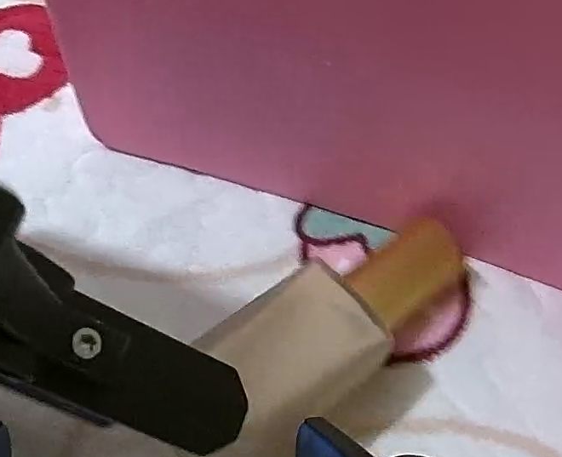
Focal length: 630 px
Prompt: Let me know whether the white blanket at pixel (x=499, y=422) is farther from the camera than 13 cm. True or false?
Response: True.

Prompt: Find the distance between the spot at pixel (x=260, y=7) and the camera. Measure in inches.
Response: Approx. 6.5 in.

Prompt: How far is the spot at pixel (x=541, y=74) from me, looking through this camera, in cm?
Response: Approx. 15.1 cm.

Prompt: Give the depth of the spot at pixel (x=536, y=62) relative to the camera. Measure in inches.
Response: Approx. 5.9 in.

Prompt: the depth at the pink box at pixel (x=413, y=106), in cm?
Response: Approx. 17.8 cm.

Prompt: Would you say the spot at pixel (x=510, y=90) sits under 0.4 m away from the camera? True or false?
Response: True.

